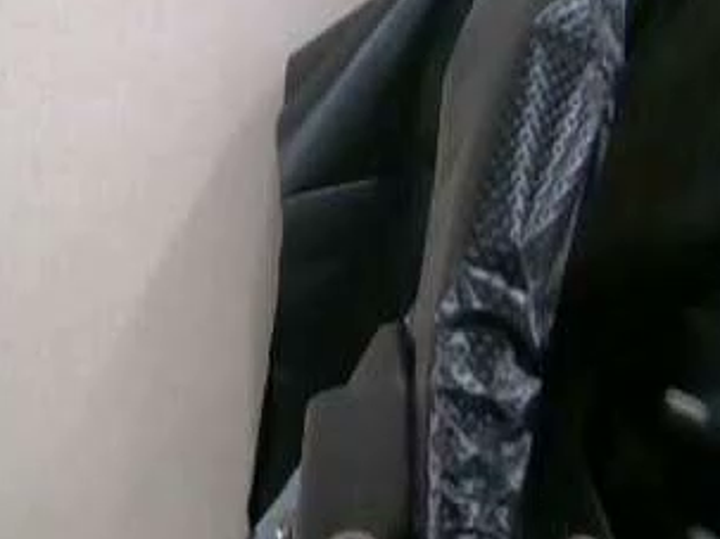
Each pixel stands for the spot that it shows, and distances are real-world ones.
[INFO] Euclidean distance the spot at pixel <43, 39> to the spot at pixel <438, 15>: 18.3 centimeters
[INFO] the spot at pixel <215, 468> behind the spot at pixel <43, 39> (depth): 6.5 centimeters
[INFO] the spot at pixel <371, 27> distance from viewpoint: 35.7 centimeters
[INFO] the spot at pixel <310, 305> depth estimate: 35.6 centimeters
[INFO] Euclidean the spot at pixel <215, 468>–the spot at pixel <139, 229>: 11.1 centimeters
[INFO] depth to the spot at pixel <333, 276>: 35.5 centimeters
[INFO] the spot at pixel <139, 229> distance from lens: 39.7 centimeters
